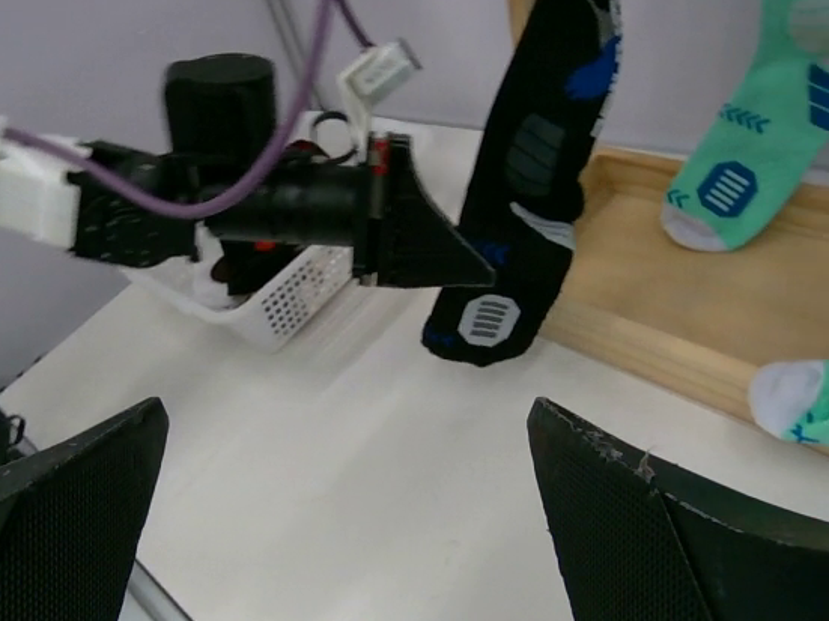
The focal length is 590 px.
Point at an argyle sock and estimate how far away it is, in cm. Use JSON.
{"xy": [796, 397], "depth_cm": 39.1}
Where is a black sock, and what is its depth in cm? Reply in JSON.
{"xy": [525, 196], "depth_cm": 39.9}
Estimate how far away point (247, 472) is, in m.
0.56
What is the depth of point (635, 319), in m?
0.54
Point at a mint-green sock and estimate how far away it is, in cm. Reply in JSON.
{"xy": [739, 179], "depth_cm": 53.4}
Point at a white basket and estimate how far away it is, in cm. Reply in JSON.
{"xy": [291, 299], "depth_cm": 62.1}
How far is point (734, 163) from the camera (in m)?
0.53
